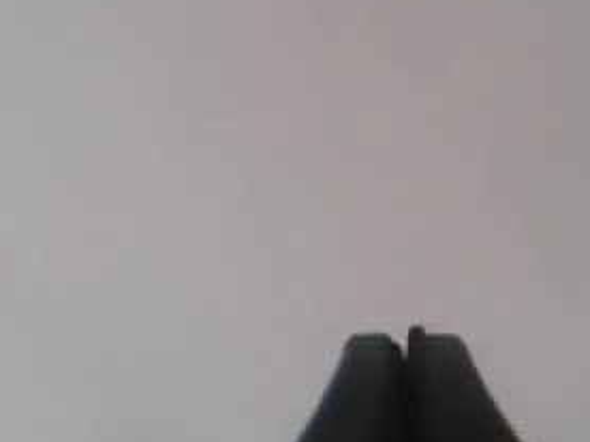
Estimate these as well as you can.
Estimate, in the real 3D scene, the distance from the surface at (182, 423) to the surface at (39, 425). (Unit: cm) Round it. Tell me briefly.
Close to 3 centimetres.

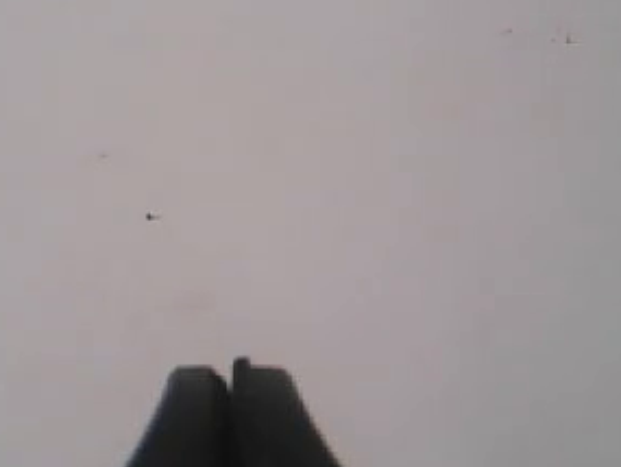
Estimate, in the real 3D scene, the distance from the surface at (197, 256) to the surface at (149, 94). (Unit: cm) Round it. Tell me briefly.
Close to 7 centimetres.

